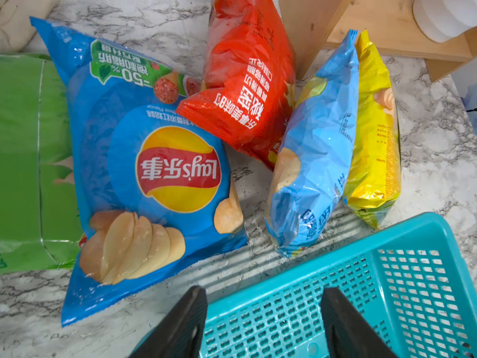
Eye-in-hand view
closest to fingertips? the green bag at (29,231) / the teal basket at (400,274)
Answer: The green bag.
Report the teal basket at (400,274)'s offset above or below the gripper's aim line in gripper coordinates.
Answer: 15 centimeters down.
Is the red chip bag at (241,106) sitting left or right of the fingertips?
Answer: Left.
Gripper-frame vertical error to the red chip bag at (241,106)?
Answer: 6 centimeters up.
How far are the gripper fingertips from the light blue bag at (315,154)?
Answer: Around 11 centimeters.
